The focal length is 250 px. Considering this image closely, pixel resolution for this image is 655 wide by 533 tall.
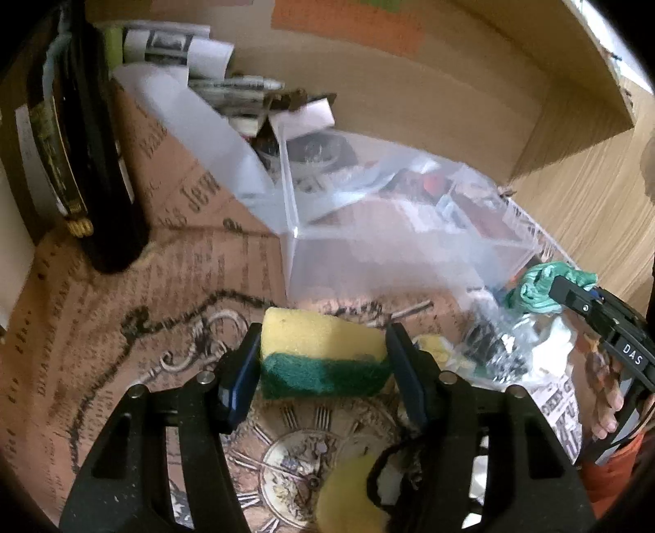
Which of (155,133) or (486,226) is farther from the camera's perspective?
(486,226)

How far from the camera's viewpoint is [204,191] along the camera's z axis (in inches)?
6.82

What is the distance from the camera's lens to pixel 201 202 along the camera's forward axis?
0.18m

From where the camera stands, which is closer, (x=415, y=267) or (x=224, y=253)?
(x=415, y=267)

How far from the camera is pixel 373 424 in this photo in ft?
0.42

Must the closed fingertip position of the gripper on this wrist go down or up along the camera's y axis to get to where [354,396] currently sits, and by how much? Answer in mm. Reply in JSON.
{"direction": "down", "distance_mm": 31}

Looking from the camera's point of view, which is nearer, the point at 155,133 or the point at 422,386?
the point at 422,386

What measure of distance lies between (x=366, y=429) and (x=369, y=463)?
0.87 inches

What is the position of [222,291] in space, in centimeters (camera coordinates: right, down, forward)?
(-7.6, 1.9, 17.2)

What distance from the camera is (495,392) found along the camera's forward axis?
0.219ft

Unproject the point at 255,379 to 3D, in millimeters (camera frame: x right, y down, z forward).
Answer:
(-29, 46, 90)

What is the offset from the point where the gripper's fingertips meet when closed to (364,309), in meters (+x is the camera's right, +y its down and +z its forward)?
(0.029, -0.001, 0.057)

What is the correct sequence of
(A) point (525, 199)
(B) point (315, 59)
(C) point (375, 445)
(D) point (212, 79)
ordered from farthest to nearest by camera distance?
(A) point (525, 199) > (B) point (315, 59) > (D) point (212, 79) > (C) point (375, 445)

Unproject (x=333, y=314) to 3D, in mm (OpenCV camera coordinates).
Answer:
(4, 36, 179)

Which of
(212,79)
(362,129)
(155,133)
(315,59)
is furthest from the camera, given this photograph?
(362,129)

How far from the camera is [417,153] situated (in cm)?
26.8

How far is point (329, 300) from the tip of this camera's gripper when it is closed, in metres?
0.06

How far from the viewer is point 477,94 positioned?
11.63 inches

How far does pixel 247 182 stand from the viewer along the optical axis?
23.7 centimetres

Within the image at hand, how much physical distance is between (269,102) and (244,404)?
25.2 centimetres

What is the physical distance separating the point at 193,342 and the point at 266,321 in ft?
0.25

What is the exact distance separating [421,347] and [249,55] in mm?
377

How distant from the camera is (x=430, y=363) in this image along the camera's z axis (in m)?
0.08

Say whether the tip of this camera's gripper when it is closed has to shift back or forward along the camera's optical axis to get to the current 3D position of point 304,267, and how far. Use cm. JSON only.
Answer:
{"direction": "forward", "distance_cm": 1.9}

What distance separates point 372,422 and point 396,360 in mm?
66

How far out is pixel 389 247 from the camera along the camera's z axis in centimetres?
14.7

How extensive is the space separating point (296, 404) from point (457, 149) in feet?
1.51
